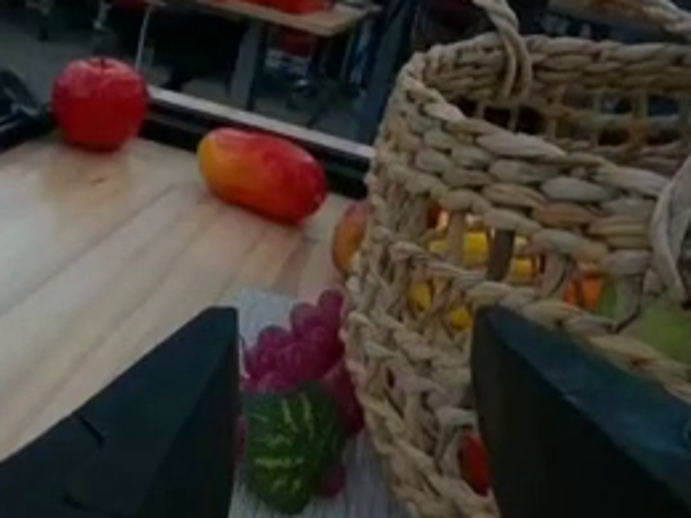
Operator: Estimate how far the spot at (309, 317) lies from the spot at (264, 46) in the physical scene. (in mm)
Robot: The distance is about 2139 mm.
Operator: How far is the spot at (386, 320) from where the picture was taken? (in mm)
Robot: Estimated at 249 mm.
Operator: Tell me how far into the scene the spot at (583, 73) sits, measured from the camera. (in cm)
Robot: 39.4 cm from the camera.
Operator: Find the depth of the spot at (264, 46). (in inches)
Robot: It's about 96.6 in away.
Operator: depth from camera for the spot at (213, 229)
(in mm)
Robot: 624 mm.
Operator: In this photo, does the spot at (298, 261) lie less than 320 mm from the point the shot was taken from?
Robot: no
